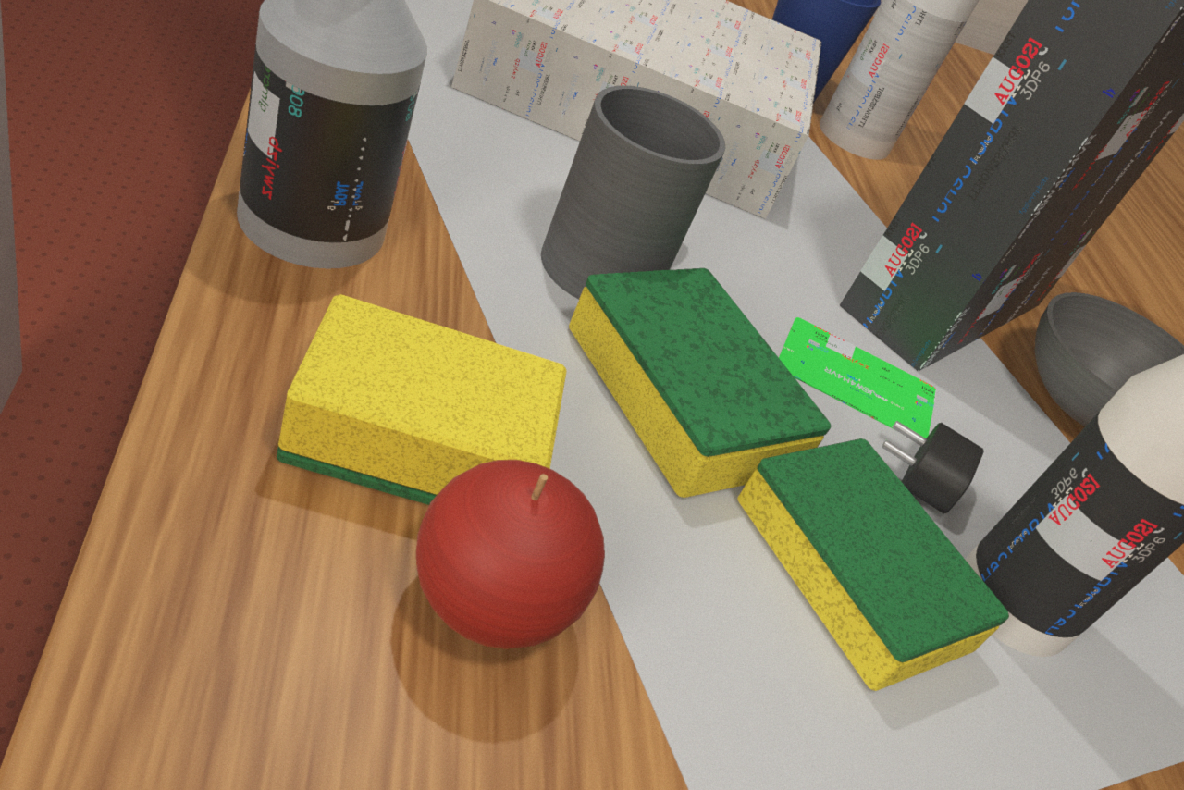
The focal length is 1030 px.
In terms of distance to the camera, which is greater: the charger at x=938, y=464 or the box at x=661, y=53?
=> the box
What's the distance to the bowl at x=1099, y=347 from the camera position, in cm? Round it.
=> 62 centimeters
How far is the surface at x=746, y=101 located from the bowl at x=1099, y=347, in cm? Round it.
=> 26 centimeters
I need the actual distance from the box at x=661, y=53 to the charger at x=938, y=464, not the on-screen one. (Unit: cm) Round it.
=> 30 centimeters
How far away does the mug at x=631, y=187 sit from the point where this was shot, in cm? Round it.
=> 47 centimeters
